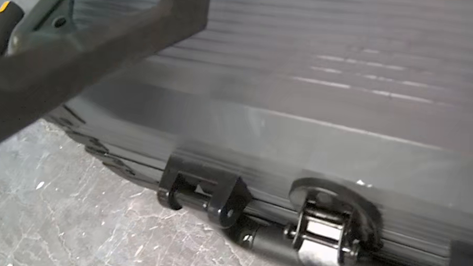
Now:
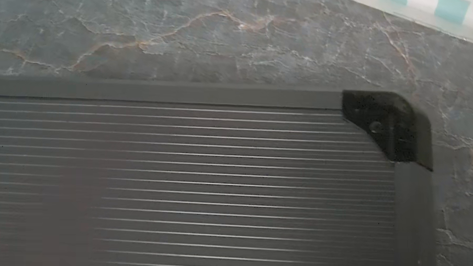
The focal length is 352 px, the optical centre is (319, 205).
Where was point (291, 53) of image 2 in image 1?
out of view
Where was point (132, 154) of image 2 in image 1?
out of view
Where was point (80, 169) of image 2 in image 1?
out of view
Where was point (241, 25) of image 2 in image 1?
out of view
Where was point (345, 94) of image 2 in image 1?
out of view
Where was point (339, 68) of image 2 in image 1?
out of view
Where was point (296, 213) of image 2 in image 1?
out of view
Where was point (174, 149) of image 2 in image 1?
out of view
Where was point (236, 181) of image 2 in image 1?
out of view
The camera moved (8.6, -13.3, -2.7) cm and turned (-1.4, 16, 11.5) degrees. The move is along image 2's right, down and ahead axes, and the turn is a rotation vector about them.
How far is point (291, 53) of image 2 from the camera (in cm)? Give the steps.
In image 1: out of view, so can't triangulate
Depth by eye ≈ 32.9 cm
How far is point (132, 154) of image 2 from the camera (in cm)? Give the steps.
In image 1: out of view, so can't triangulate
Depth by eye ≈ 18.9 cm
